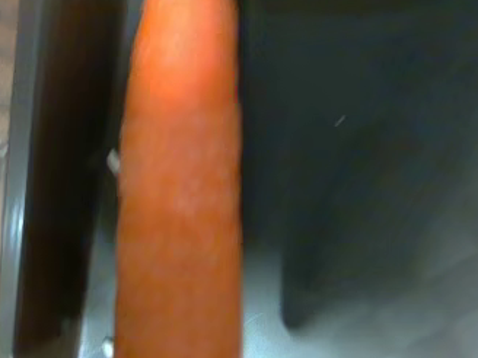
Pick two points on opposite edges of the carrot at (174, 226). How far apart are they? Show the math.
Actual size ≈ 2.2 cm
Edges: (118, 223), (240, 230)
Size in the image = √((240 − 118)² + (230 − 223)²) = 122 px
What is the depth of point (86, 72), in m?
0.093
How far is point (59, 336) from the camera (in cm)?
11.1
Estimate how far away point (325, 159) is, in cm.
9.6
